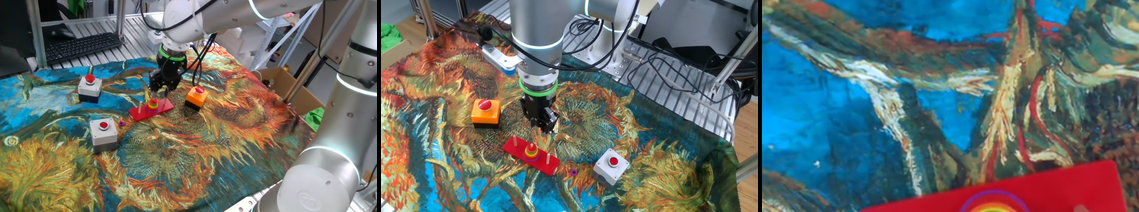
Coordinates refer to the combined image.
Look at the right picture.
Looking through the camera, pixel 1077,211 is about 31.3 cm away.
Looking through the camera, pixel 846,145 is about 34.7 cm away.
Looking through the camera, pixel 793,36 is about 35.2 cm away.
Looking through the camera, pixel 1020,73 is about 33.5 cm away.
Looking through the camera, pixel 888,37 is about 34.5 cm away.
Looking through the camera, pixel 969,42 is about 33.9 cm away.
